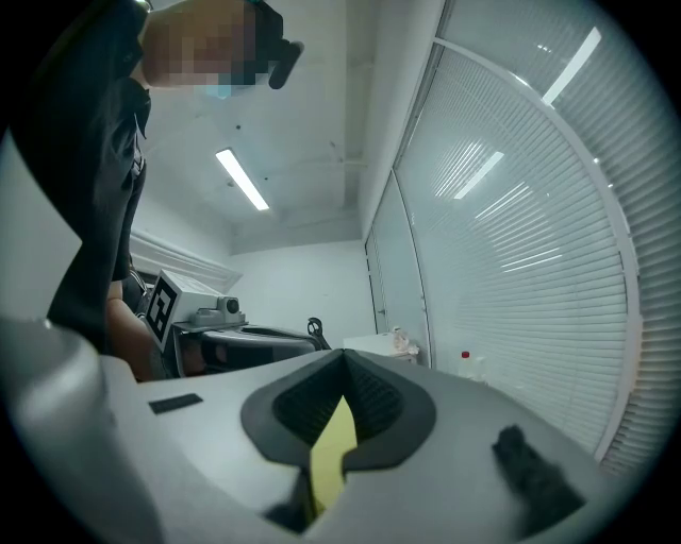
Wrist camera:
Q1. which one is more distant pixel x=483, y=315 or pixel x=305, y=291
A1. pixel x=305, y=291

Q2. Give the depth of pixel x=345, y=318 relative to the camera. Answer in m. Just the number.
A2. 3.02

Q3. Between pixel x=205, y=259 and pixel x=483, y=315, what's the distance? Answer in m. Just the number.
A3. 3.33

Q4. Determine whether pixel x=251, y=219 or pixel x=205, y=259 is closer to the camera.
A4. pixel x=205, y=259

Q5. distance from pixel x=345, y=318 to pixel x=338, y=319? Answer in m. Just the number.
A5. 0.12

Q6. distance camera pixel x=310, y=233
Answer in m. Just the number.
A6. 3.42

